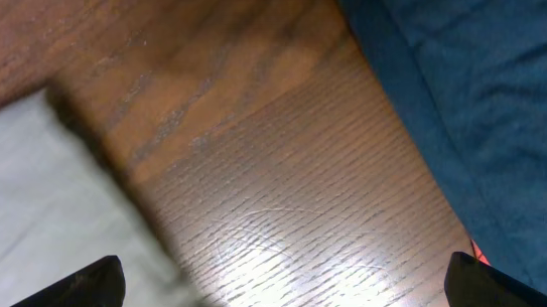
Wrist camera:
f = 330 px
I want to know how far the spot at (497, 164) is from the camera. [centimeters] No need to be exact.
17
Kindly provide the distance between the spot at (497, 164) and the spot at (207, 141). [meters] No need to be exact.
0.15
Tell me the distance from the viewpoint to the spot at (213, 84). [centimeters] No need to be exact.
18
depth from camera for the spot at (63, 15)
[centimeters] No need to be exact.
17
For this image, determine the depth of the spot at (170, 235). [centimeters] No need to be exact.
19
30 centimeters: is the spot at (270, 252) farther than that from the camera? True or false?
false
